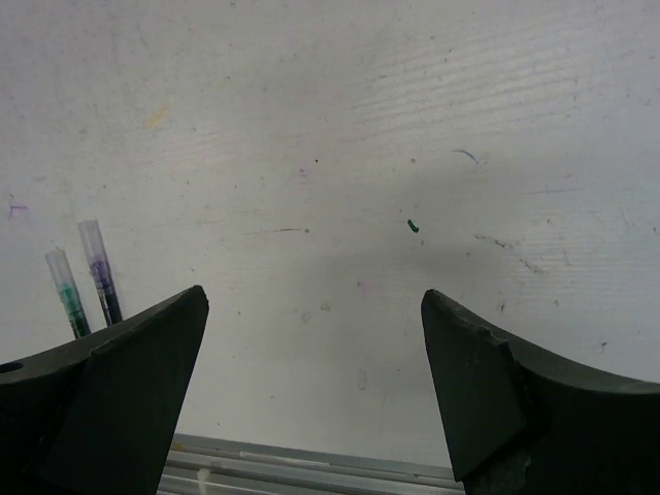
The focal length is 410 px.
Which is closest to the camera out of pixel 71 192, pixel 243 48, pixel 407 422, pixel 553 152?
pixel 553 152

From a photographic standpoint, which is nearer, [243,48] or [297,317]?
[243,48]

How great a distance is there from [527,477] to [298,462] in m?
0.24

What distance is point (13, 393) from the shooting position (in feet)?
0.20

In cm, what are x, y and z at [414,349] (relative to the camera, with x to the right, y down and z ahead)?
(4.9, 5.6, 23.6)

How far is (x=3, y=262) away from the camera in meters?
0.34

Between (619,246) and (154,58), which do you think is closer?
(619,246)

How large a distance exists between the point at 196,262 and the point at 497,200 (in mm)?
190

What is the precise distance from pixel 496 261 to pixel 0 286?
1.301 feet

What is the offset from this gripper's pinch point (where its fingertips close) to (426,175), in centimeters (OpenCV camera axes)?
(5.6, -5.7, 6.0)

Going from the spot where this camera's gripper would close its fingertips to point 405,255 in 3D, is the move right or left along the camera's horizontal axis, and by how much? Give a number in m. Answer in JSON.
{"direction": "right", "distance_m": 0.048}

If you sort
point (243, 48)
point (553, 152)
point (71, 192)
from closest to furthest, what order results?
point (553, 152)
point (243, 48)
point (71, 192)

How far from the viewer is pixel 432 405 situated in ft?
0.79

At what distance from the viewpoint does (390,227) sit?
22.2 centimetres

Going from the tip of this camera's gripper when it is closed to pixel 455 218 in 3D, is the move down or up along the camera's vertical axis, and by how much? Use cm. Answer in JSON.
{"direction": "up", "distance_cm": 3.5}

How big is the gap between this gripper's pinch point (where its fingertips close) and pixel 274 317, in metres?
0.12

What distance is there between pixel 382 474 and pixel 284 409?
0.254ft

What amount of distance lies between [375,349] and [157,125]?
7.71 inches

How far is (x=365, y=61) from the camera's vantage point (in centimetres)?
20.5

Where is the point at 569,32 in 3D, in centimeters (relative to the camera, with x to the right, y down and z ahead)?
(10.5, -9.7, 17.5)

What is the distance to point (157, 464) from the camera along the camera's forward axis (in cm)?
11.0

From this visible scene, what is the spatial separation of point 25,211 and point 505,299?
35.1 cm

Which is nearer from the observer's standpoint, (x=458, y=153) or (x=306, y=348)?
(x=458, y=153)

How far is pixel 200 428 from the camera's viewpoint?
309 mm

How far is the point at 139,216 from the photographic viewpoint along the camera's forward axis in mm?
277

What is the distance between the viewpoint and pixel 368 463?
26.6 centimetres

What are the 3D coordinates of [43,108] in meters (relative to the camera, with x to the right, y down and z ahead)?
(-0.202, -0.102, 0.282)
